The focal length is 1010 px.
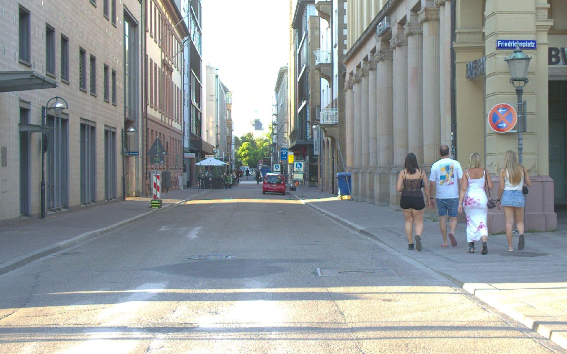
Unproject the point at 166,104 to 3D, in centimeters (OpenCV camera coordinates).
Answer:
(-764, -458, 6736)

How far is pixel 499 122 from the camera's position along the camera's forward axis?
813 inches

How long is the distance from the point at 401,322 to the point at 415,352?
1.52 meters

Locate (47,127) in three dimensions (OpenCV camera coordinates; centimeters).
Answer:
(-645, -125, 2792)

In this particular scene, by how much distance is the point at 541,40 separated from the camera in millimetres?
20707

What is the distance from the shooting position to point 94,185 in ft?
130

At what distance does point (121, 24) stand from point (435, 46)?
69.3 feet

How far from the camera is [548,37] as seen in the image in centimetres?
2084

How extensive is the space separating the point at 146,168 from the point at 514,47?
3769 centimetres

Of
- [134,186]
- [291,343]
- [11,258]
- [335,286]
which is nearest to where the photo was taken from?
[291,343]

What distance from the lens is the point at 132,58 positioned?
49.7m

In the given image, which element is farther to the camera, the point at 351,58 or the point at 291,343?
the point at 351,58

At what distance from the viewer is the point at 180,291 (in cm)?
1193

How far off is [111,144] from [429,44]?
54.2 feet

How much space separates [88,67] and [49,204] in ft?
27.4

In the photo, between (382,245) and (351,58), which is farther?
(351,58)

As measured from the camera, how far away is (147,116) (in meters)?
56.2

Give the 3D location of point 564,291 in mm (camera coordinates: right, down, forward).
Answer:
(3233, 1338, 11554)

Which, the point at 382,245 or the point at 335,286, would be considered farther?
the point at 382,245

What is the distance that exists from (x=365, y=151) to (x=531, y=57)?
93.6 ft

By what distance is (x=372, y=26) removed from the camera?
45997 millimetres

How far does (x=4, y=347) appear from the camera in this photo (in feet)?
27.2

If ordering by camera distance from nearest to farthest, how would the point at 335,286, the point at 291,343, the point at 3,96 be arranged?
the point at 291,343 → the point at 335,286 → the point at 3,96
